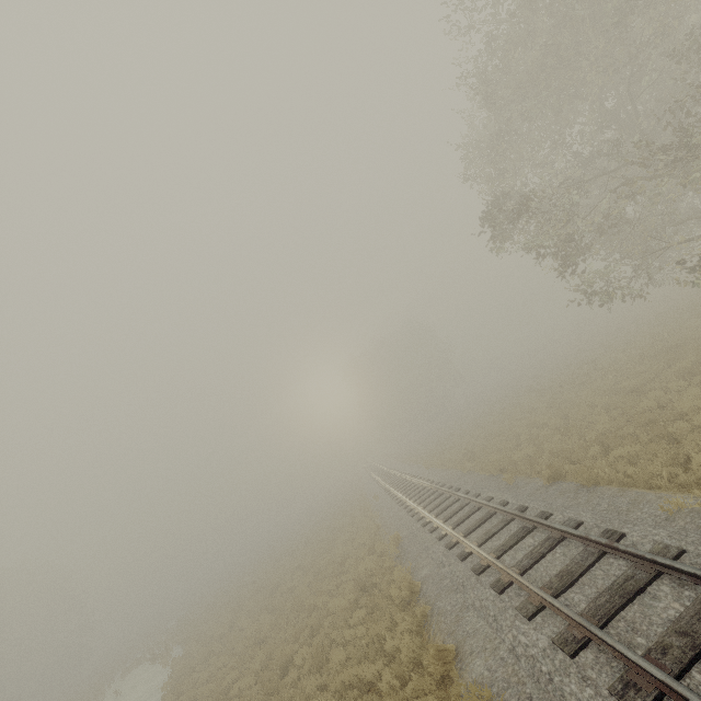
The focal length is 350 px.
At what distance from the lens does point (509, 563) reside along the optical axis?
825 cm

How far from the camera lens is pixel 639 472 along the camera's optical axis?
9.25 meters

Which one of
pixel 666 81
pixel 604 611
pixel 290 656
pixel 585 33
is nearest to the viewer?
pixel 604 611

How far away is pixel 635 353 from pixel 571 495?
1459cm

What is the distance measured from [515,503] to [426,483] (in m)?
9.80

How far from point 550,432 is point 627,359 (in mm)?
7164

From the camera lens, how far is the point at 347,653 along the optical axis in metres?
10.0

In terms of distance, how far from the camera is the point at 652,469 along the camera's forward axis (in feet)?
28.6

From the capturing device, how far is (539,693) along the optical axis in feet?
16.7

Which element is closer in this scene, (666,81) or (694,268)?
(694,268)

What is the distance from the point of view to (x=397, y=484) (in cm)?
2756

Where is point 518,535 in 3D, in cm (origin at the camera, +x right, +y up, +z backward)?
(434, -476, -905)

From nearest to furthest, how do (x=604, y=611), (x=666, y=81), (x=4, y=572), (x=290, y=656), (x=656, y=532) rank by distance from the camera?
(x=604, y=611) < (x=656, y=532) < (x=290, y=656) < (x=666, y=81) < (x=4, y=572)

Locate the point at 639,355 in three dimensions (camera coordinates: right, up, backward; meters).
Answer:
(15.04, -0.26, -18.27)

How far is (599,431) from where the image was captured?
12969 mm

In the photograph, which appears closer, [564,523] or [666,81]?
[564,523]

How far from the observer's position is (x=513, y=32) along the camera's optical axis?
14867 mm

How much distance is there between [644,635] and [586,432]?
10.3m

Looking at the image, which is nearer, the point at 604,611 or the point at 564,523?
the point at 604,611

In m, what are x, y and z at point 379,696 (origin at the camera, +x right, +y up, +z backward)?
(0.66, -7.82, -7.93)

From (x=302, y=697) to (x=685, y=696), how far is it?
29.6ft

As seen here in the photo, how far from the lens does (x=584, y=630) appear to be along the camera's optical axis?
5.28m
